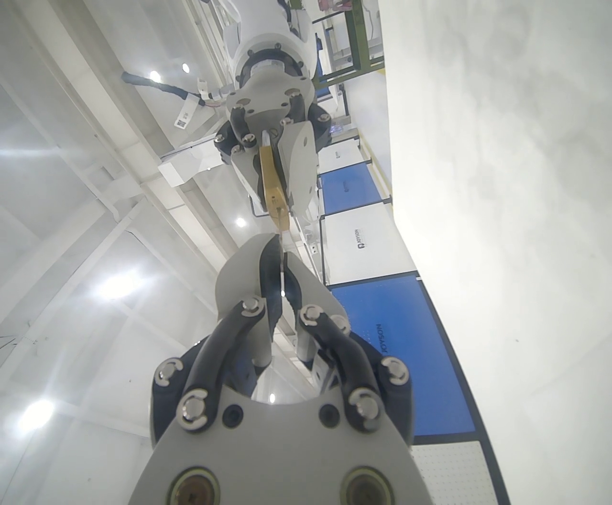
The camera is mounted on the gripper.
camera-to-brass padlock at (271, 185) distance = 0.13 m.
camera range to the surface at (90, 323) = 2.56 m.
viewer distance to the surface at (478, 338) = 0.32 m.
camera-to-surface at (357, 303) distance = 2.44 m.
